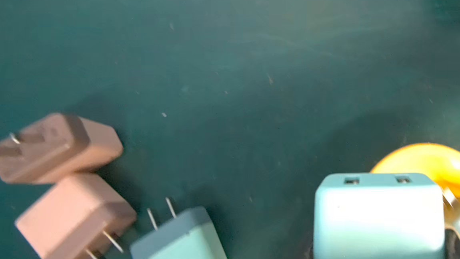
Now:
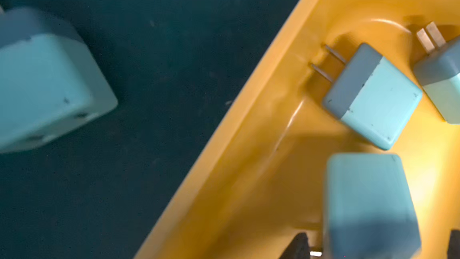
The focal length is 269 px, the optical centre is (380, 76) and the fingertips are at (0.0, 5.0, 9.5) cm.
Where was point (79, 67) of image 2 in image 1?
[210, 244]
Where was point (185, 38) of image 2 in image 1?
[269, 208]
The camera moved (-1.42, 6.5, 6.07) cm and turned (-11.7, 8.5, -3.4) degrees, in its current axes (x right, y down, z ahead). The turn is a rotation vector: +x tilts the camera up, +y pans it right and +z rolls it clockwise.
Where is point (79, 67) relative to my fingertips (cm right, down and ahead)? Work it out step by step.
Same point in image 1: (210, 244)
Lens distortion: small, but non-square pixels can throw off triangulation
Depth by eye ≈ 12.1 cm
Right of the camera = (x − centre x) × depth / focal length = (79 − 380) × 12.1 / 269 = -13.5 cm
Down from the camera = (y − centre y) × depth / focal length = (67 − 76) × 12.1 / 269 = -0.4 cm
From the fingertips = (right, down, depth) − fingertips = (-13.5, -0.4, 12.1) − (0.0, 5.0, 9.5) = (-13.5, -5.4, 2.6) cm
Would closing now pinch that exact spot? no
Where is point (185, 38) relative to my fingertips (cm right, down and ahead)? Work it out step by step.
Same point in image 1: (269, 208)
Lens distortion: small, but non-square pixels can throw off triangulation
Depth by eye ≈ 14.4 cm
Right of the camera = (x − centre x) × depth / focal length = (185 − 380) × 14.4 / 269 = -10.4 cm
Down from the camera = (y − centre y) × depth / focal length = (38 − 76) × 14.4 / 269 = -2.0 cm
From the fingertips = (right, down, depth) − fingertips = (-10.4, -2.0, 14.4) − (0.0, 5.0, 9.5) = (-10.4, -7.0, 4.9) cm
Would closing now pinch that exact spot? no
